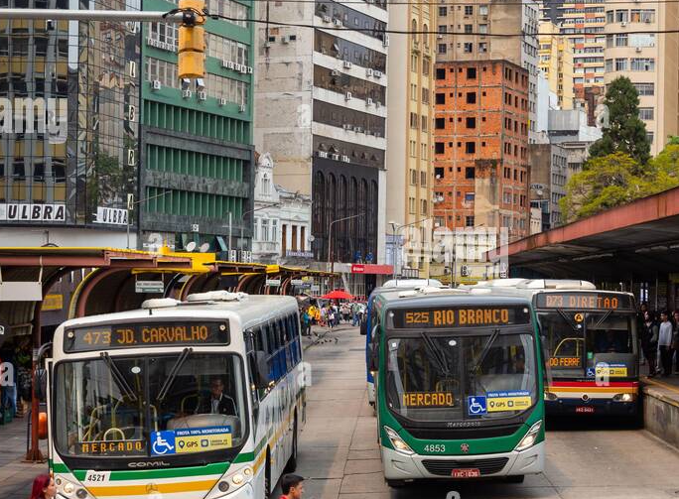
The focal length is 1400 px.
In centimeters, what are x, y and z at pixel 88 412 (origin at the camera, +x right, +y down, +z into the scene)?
(-303, 198, 1727)

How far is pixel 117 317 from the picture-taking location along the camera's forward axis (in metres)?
17.6

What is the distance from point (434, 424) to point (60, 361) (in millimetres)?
5987

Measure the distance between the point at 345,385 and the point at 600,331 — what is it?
693 inches

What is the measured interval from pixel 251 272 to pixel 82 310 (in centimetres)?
772

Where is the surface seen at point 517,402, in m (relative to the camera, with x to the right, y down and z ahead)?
(2.66, 2.29, 20.84)

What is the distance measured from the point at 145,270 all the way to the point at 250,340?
6.68m

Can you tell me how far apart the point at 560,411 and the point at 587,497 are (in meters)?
8.56

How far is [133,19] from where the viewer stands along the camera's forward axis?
14.6m

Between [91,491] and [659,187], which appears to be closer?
[91,491]

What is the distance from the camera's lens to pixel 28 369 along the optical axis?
3581cm

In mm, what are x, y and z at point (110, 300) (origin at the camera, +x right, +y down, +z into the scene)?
(-5585, 1249, 34928)

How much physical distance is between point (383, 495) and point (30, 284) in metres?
6.97

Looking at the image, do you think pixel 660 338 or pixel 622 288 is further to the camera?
pixel 622 288

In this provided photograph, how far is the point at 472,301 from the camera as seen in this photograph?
21501 millimetres

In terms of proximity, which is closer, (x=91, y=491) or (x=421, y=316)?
(x=91, y=491)

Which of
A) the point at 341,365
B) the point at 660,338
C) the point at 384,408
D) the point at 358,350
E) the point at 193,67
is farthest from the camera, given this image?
the point at 358,350

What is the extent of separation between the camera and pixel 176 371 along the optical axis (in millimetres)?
17498

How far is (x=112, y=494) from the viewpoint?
17167 mm

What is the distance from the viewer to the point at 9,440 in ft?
101

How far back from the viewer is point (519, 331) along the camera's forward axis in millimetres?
21317

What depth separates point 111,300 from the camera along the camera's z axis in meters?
35.0

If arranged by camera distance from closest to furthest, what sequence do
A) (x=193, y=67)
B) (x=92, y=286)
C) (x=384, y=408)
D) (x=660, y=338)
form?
(x=193, y=67)
(x=384, y=408)
(x=92, y=286)
(x=660, y=338)
